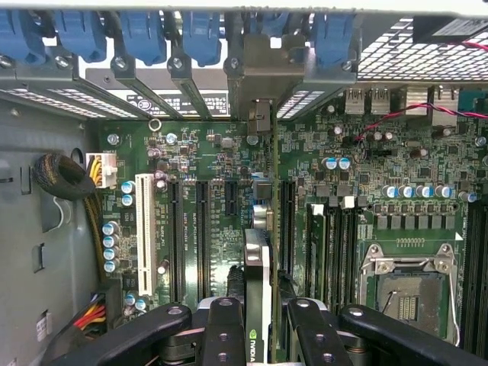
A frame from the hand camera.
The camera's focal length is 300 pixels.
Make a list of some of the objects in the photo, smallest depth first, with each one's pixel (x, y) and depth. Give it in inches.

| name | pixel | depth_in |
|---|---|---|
| blue plastic clip | [142, 32] | 3.6 |
| blue plastic clip | [20, 37] | 3.6 |
| blue plastic clip | [81, 33] | 3.6 |
| blue plastic clip | [331, 37] | 3.7 |
| blue plastic clip | [201, 42] | 3.7 |
| white pci slot | [144, 183] | 8.1 |
| cylindrical capacitor | [128, 187] | 8.3 |
| cylindrical capacitor | [126, 200] | 8.3 |
| cylindrical capacitor | [439, 133] | 8.4 |
| cylindrical capacitor | [108, 241] | 8.4 |
| cylindrical capacitor | [109, 254] | 8.4 |
| cylindrical capacitor | [110, 266] | 8.4 |
| black expansion slot | [287, 188] | 8.4 |
| cylindrical capacitor | [417, 153] | 8.5 |
| cylindrical capacitor | [405, 191] | 8.5 |
| cylindrical capacitor | [443, 191] | 8.5 |
| cylindrical capacitor | [388, 191] | 8.5 |
| black memory slot | [203, 215] | 8.7 |
| black expansion slot | [176, 246] | 8.7 |
| cylindrical capacitor | [464, 196] | 8.8 |

